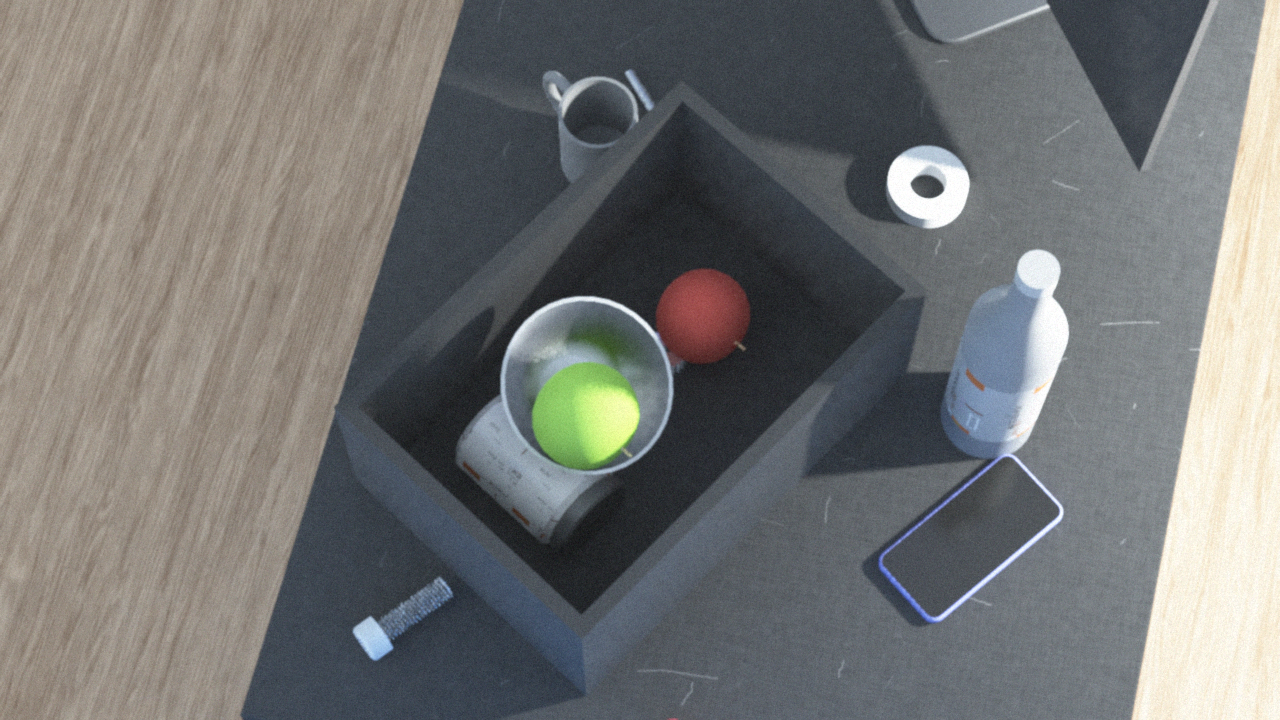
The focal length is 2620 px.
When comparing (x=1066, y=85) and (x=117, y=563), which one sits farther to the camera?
(x=117, y=563)

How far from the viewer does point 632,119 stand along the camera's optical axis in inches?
85.85

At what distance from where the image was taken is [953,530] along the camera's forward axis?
2.103 m

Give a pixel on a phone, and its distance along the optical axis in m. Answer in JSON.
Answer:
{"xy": [970, 538], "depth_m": 2.100}

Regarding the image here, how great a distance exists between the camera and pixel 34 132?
297.3 cm

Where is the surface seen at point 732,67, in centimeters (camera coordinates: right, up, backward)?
(8.0, 25.2, -226.4)

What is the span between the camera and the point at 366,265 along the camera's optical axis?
2.913 m

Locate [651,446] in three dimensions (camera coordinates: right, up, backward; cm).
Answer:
(0.9, -6.7, -203.6)

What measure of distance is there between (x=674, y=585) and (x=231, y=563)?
88.9 centimetres

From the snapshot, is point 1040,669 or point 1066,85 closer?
point 1040,669

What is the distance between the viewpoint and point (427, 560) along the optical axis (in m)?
2.103

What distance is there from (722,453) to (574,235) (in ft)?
0.711

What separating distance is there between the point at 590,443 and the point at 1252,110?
129.0 centimetres

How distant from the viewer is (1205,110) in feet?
7.377

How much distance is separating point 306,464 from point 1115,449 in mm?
1019

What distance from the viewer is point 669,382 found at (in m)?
2.047

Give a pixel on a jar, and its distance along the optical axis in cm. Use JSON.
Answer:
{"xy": [536, 483], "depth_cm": 204.1}

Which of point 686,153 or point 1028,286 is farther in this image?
point 686,153

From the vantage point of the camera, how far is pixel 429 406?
2.100m
